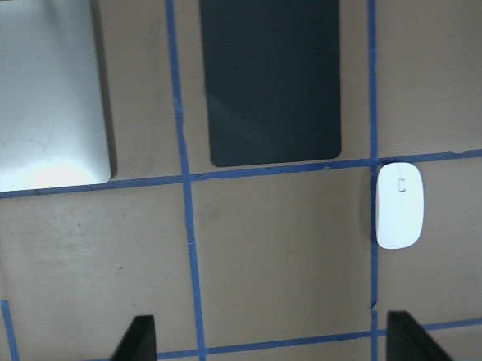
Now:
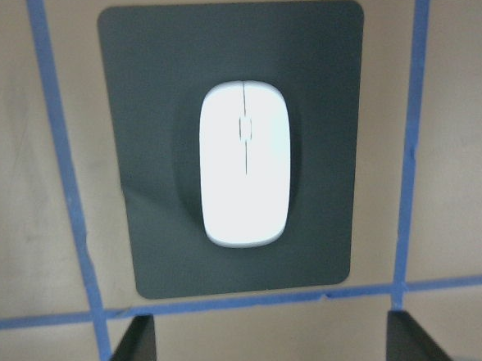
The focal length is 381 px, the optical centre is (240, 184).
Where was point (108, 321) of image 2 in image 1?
[192, 182]
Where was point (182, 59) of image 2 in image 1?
[240, 17]
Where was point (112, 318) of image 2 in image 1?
[194, 180]
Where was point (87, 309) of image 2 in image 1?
[180, 173]
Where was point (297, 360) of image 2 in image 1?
[311, 215]
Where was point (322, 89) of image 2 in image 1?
[318, 33]
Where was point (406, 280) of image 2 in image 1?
[378, 156]
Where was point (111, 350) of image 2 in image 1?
[192, 203]
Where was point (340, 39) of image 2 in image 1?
[326, 5]
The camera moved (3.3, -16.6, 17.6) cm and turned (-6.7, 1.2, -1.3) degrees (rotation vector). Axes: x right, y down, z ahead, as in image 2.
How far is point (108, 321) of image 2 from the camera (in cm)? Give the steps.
In image 1: (192, 182)
Lens distortion: small
Without the rotation = (192, 182) rotated by (6.7, -1.2, 1.3) degrees = (184, 136)
Shift in y = 136 - 321 = -185 px
Pixels from centre = 136 - 184 = -48 px
Depth = (focal length · move down - pixels from centre · move ahead) / shift = (381 · (-16.6) - (-48) · 17.6) / (-185) = (-6324.6 - (-844.8)) / (-185) = -5479.8 / (-185) = 29.6 cm
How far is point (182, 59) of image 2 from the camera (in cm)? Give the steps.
In image 1: (240, 17)
Lens distortion: small
Without the rotation = (240, 17) rotated by (6.7, -1.2, 1.3) degrees = (236, -39)
Shift in y = -39 - 59 = -98 px
Pixels from centre = -39 - 184 = -223 px
Depth = (focal length · move down - pixels from centre · move ahead) / shift = (381 · (-16.6) - (-223) · 17.6) / (-98) = (-6324.6 - (-3924.8)) / (-98) = -2399.8 / (-98) = 24.5 cm
